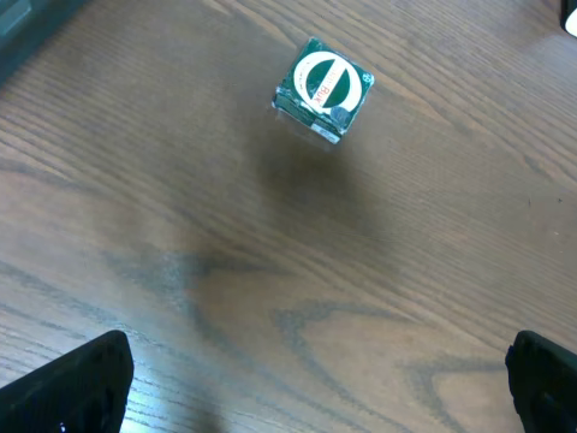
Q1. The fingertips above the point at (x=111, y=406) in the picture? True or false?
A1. True.

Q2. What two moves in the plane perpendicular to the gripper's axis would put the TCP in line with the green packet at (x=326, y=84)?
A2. Move 0.8 cm right and 3.1 cm up.

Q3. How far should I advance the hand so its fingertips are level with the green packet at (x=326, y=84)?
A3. Looks like 25.1 cm.

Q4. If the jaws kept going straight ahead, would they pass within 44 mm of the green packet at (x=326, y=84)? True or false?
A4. True.

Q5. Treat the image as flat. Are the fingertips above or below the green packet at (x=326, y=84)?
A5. The fingertips appear below the green packet at (x=326, y=84) in the image.

